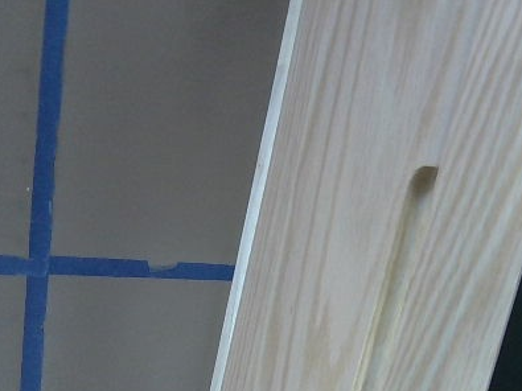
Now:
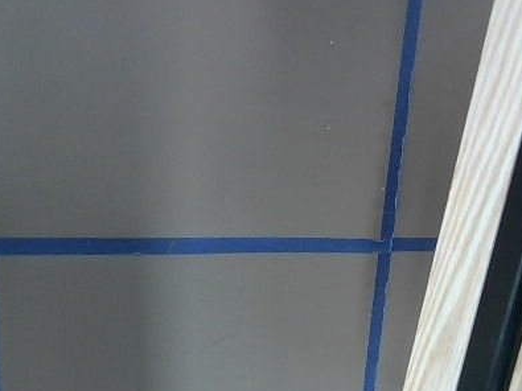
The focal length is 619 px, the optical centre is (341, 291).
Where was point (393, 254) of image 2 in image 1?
[51, 277]
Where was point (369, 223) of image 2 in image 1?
[11, 234]
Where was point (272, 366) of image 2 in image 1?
out of view
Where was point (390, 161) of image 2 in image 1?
[38, 153]
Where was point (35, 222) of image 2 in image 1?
out of view
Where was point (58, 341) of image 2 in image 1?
out of view
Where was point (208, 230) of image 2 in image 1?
out of view
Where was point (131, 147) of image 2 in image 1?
out of view
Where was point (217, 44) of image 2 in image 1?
out of view
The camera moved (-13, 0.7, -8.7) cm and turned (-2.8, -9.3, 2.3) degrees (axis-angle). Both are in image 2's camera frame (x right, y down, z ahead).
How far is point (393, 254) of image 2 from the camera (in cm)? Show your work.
In image 1: (51, 277)
Lens distortion: small
With the camera's turn undone = (51, 277) rotated by (2.8, 9.3, -2.3) degrees = (165, 257)
Shift in x = 165 - 393 = -228 px
Pixels from centre = 165 - 341 = -176 px
Depth = (focal length * move right - pixels from centre * move ahead) / shift = (619 * (-13) - (-176) * (-8.7)) / (-228) = (-8047 - 1531.2) / (-228) = -9578.2 / (-228) = 42.0 cm
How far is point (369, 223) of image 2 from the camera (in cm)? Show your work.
In image 1: (11, 234)
Lens distortion: small
With the camera's turn undone = (11, 234) rotated by (2.8, 9.3, -2.3) degrees = (127, 219)
Shift in x = 127 - 369 = -242 px
Pixels from centre = 127 - 341 = -214 px
Depth = (focal length * move right - pixels from centre * move ahead) / shift = (619 * (-13) - (-214) * (-8.7)) / (-242) = (-8047 - 1861.8) / (-242) = -9908.8 / (-242) = 40.9 cm
